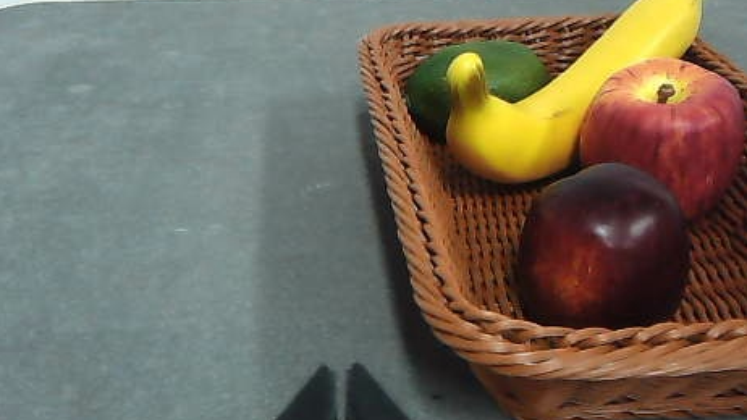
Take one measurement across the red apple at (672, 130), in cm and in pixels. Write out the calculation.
True size ≈ 6.7 cm
Opposite edges: (600, 94), (740, 165)
Apparent size = √((740 - 600)² + (165 - 94)²) = 157 px
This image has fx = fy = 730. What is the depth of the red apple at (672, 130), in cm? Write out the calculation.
Distance from the camera = focal length · true size / apparent size = 730 · 6.7 / 157 = 31.2 cm
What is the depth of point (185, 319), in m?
0.313
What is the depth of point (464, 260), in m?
0.331
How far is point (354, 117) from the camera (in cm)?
47.9
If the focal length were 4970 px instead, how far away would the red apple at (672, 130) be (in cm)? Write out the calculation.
Distance from the camera = focal length · true size / apparent size = 4970 · 6.7 / 157 = 212.1 cm
